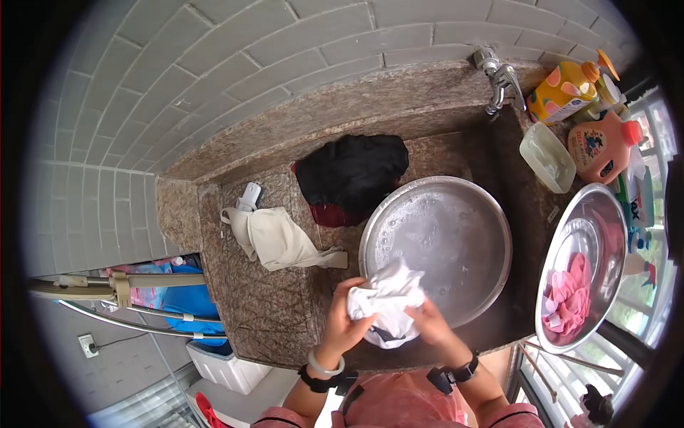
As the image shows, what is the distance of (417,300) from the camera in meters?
0.343

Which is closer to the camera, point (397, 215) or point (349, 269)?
point (397, 215)

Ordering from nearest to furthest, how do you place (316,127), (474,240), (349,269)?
(316,127), (474,240), (349,269)

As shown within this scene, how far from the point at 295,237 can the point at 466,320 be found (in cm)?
48.0

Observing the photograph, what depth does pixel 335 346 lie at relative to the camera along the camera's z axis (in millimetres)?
300

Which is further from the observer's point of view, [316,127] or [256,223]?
[256,223]

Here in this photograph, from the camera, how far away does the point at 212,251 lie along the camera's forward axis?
56.0 cm

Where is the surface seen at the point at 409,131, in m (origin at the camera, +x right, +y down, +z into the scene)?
(0.153, -0.204, 0.527)

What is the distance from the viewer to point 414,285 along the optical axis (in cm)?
34.5

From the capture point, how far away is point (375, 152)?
501 millimetres

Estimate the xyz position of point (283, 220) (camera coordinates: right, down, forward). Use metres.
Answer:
(-0.173, 0.027, 0.545)

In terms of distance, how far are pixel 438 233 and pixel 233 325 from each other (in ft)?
2.165

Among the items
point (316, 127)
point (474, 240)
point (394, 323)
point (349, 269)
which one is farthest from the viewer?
point (349, 269)

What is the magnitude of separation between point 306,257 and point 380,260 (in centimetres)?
19.1

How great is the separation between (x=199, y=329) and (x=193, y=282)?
21.1 cm

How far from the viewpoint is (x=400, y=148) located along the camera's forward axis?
0.546 metres

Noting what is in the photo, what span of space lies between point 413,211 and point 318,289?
1.068 feet

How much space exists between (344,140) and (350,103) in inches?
6.01

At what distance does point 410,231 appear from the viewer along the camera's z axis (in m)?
0.550

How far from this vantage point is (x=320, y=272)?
0.601 m

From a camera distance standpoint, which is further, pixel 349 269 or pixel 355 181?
pixel 349 269

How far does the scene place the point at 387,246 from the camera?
0.562 metres

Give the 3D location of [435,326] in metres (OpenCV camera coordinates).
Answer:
(0.147, 0.202, 0.321)
